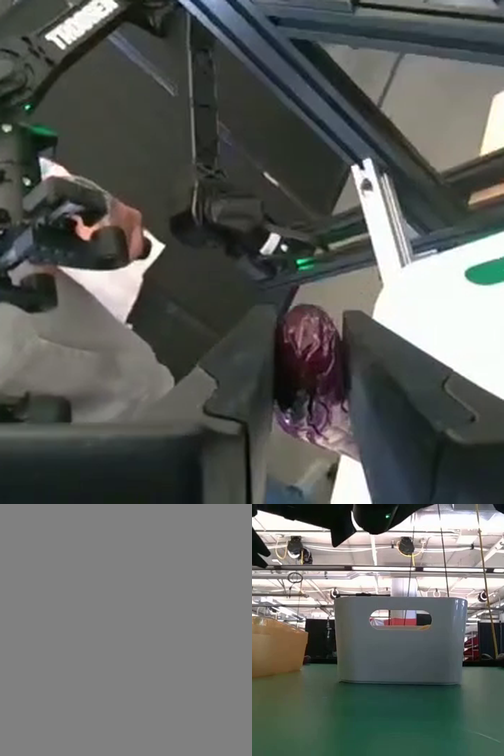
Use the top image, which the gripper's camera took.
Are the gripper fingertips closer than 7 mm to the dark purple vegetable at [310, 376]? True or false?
false

